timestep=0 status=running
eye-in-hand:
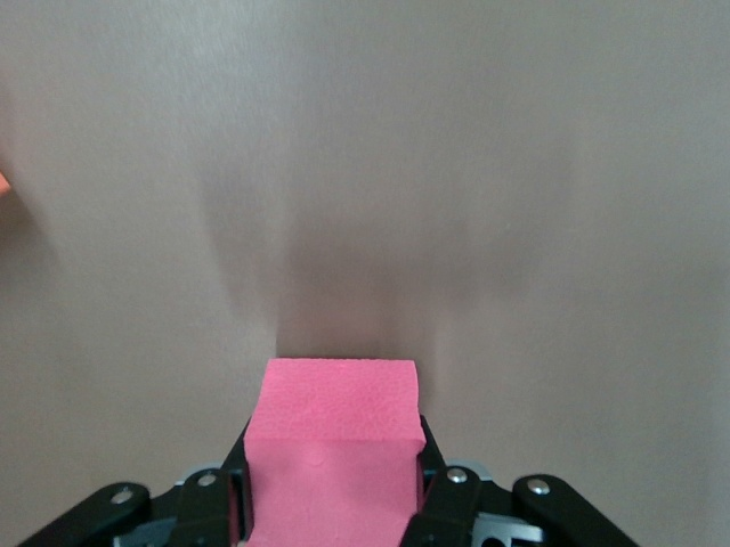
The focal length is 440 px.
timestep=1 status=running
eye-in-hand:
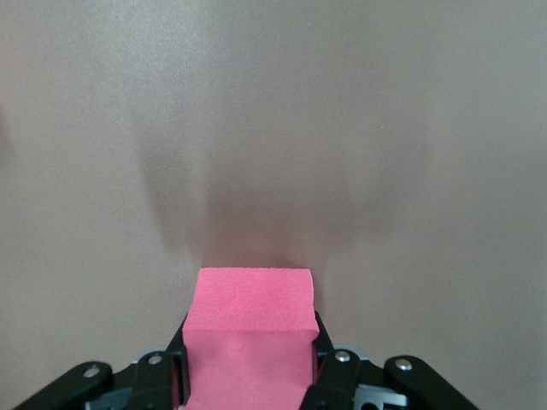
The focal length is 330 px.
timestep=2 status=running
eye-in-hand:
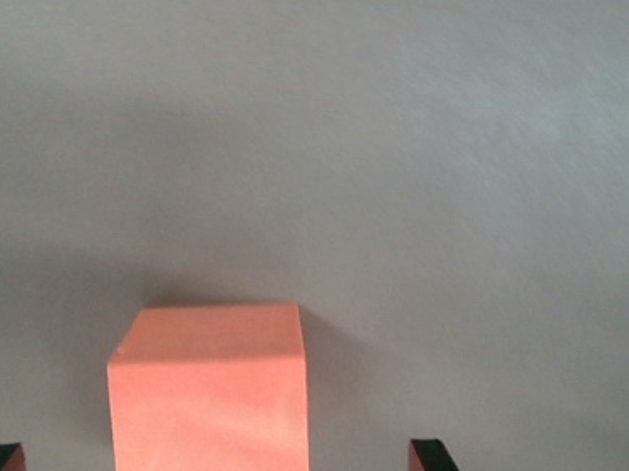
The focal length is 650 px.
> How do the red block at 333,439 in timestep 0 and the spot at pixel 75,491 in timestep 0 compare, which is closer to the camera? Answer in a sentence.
Of the spot at pixel 75,491 in timestep 0 and the red block at 333,439 in timestep 0, the one nearer the lens is the red block at 333,439 in timestep 0.
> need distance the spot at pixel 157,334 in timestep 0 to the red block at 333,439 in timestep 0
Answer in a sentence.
The segment joining the spot at pixel 157,334 in timestep 0 and the red block at 333,439 in timestep 0 has a length of 0.099 metres.
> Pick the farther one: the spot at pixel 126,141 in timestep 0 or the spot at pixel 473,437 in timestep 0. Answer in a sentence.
Looking at the spot at pixel 126,141 in timestep 0 and the spot at pixel 473,437 in timestep 0, the one further back is the spot at pixel 473,437 in timestep 0.
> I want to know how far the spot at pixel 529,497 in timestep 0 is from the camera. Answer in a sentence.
The camera's distance to the spot at pixel 529,497 in timestep 0 comes out to 0.102 metres.
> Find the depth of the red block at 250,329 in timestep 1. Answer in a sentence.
Relative to the camera, the red block at 250,329 in timestep 1 sits at a depth of 0.120 metres.
